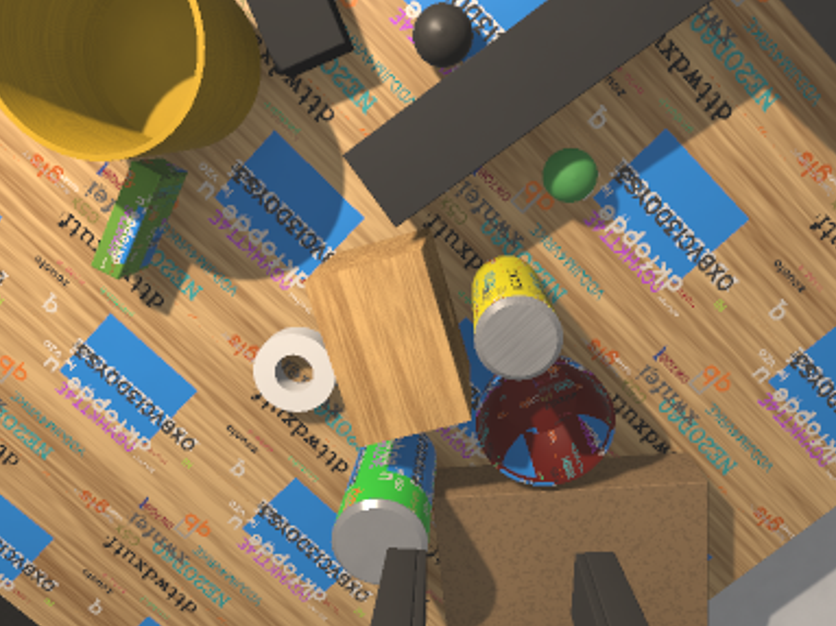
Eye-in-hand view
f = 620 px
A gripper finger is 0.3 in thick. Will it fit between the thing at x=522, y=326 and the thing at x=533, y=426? yes
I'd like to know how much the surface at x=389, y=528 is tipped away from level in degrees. 0°
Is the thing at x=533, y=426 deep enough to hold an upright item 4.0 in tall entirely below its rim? no
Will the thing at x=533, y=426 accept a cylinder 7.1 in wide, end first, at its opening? no
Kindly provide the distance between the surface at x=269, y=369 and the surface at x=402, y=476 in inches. 5.6 in
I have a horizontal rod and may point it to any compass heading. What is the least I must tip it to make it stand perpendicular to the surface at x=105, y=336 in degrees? 90°
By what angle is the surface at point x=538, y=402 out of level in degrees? 0°
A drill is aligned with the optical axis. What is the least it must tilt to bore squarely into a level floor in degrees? 17°
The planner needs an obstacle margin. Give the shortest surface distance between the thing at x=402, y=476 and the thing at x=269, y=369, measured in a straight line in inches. 1.9 in
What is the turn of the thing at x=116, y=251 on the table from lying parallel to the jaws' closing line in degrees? 63°
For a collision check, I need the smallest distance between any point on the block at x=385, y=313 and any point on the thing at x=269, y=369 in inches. 1.0 in
